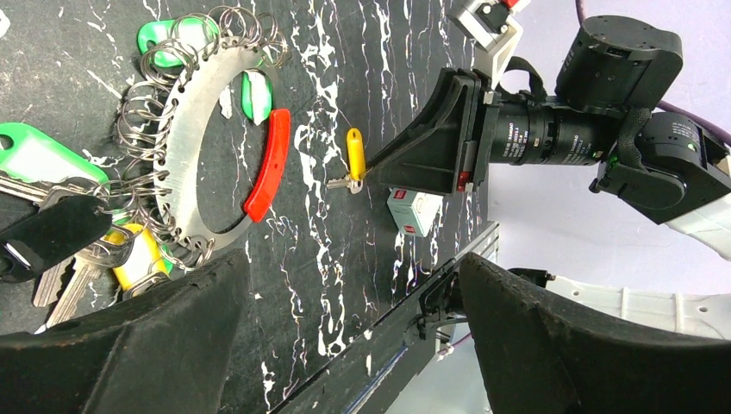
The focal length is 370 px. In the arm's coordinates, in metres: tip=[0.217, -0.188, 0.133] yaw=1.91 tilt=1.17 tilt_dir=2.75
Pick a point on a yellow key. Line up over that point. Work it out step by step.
Yellow key: pixel (356, 151)
Spot straight below the gripper: (185, 228)
Error right in the picture ≈ 0.172 m
Error up in the picture ≈ 0.048 m
Picture right, in the arm's axes = (cos(yaw), sin(yaw)) = (cos(1.91), sin(1.91)) = (-0.333, 0.943)
Picture up, in the arm's axes = (-sin(yaw), cos(yaw)) = (-0.943, -0.333)
Move = error right × picture right + error up × picture up = 0.172 × (-0.333, 0.943) + 0.048 × (-0.943, -0.333) = (-0.103, 0.146) m
Target = tip + move = (0.217, -0.188) + (-0.103, 0.146) = (0.114, -0.042) m
Length of the move = √((-0.103)² + 0.146²) = 0.179 m
Lined up before the move (within 0.02 m)? 0.179 ≥ 0.02, so no
